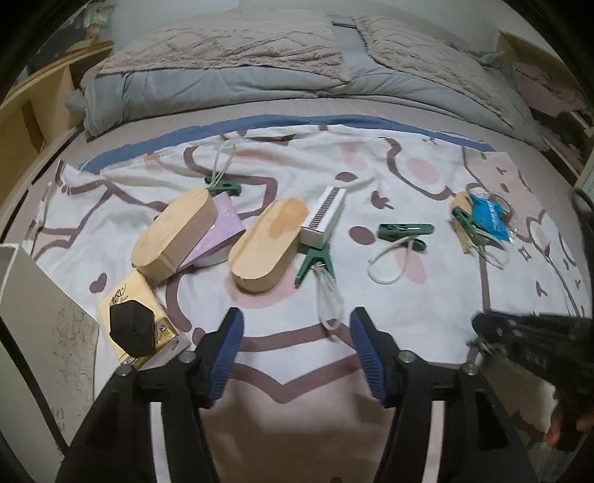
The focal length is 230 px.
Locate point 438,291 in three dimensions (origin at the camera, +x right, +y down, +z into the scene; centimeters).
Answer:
(12.7, 3.3, 17.2)

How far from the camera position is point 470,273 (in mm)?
184

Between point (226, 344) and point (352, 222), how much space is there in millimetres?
162

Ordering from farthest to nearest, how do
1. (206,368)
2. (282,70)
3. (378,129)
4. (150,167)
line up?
(282,70), (378,129), (150,167), (206,368)

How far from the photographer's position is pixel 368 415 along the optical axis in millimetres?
117

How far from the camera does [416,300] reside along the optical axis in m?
0.17

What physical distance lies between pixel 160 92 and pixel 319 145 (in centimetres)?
45.1

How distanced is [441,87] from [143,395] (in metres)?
0.90

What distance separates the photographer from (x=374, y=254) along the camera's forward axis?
0.629 ft

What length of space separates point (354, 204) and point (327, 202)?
0.123ft

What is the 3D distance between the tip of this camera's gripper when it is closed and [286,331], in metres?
0.03

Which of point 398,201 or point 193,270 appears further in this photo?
point 398,201

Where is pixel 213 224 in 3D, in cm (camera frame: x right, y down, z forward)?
(-7.2, -2.6, 19.1)

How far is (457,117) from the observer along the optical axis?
51.6cm

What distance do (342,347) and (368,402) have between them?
0.144ft

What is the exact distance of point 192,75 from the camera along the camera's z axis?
0.38m

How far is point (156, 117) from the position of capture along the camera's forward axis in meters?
0.42

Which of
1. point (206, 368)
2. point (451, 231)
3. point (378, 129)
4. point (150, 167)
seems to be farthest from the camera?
point (378, 129)

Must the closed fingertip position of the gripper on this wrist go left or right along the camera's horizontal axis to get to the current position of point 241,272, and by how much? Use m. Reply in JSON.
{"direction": "left", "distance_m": 0.038}

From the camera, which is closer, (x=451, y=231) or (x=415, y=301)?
(x=415, y=301)

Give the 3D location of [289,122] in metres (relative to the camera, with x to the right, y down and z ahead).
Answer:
(-0.009, -0.197, 0.299)

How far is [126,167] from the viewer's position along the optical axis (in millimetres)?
232

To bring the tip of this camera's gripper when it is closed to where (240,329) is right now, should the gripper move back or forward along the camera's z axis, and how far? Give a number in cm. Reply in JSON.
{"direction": "back", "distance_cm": 1.9}

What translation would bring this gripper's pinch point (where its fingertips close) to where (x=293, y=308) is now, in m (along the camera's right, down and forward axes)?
(-0.001, 0.005, 0.035)

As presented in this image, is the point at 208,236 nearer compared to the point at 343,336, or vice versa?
the point at 343,336

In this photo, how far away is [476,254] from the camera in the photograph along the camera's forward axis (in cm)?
19.8

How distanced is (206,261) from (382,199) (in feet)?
0.62
